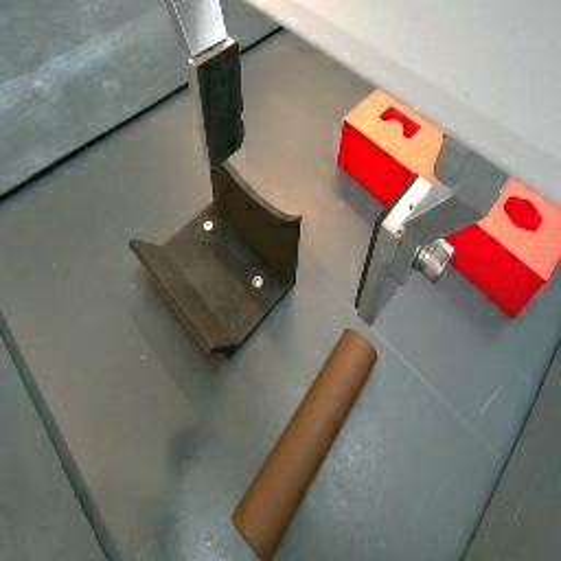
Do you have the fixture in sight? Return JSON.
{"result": true}
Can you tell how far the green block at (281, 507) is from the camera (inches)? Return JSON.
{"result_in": null}
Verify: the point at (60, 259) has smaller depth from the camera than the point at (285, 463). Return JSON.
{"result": false}
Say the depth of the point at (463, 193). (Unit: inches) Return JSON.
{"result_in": 3.4}
